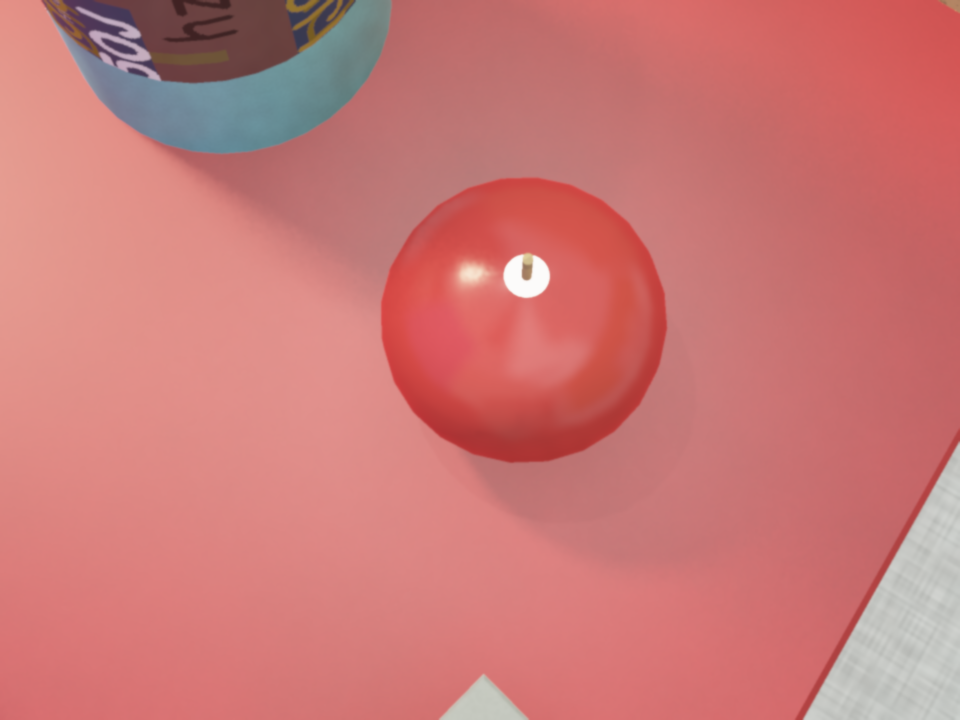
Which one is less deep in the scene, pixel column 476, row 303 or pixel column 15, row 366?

pixel column 476, row 303

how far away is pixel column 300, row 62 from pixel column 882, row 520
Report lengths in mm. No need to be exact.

181

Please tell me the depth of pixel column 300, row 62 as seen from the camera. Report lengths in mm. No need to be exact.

361

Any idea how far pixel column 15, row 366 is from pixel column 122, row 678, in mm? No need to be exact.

84

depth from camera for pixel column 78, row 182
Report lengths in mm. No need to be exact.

391

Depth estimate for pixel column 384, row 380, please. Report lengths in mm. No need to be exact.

375

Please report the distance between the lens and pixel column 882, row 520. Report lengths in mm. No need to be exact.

364

